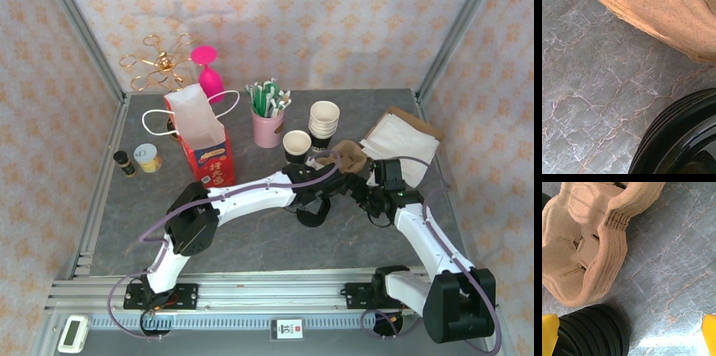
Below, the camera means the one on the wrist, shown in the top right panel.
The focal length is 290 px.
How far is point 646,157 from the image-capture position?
0.086m

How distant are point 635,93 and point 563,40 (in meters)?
0.056

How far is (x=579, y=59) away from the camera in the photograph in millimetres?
178

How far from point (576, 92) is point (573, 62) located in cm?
1.9

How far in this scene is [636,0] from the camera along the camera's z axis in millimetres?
98

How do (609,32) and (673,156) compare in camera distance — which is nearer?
(673,156)

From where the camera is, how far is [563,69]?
179mm

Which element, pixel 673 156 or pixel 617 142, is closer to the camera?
pixel 673 156

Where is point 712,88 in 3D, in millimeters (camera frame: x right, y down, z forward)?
(48, 1, 165)

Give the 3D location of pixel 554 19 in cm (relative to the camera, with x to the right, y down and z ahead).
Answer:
(-4.6, -4.2, 17.9)

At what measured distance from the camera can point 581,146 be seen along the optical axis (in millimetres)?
178

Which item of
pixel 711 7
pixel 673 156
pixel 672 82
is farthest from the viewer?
pixel 672 82

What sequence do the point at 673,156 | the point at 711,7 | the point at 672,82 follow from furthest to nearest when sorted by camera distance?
the point at 672,82, the point at 711,7, the point at 673,156

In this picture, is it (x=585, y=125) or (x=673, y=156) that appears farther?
(x=585, y=125)

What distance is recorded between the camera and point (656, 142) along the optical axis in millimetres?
86

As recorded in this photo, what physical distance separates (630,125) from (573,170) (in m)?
0.046

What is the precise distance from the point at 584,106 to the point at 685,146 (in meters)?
0.103

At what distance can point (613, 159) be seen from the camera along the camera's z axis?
175 mm

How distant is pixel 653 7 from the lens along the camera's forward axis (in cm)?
9.8

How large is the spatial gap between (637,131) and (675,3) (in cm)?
9.5

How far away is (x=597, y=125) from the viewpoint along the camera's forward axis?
0.177m

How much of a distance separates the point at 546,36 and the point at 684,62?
0.087m

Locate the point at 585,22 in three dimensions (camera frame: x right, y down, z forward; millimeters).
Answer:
(-26, -40, 177)
